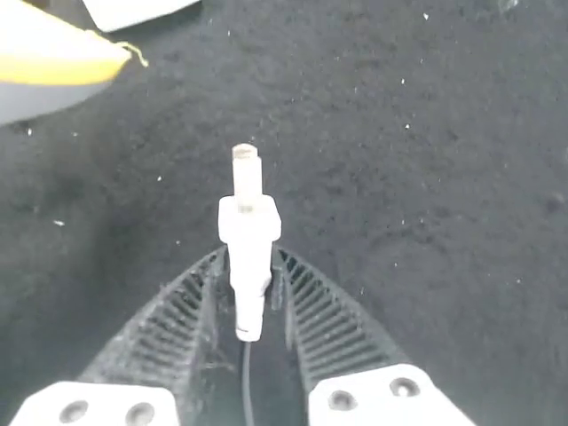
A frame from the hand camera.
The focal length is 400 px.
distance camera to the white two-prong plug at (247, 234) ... 112 mm
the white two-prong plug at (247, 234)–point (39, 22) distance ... 67 mm
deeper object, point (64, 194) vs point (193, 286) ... Point (64, 194)
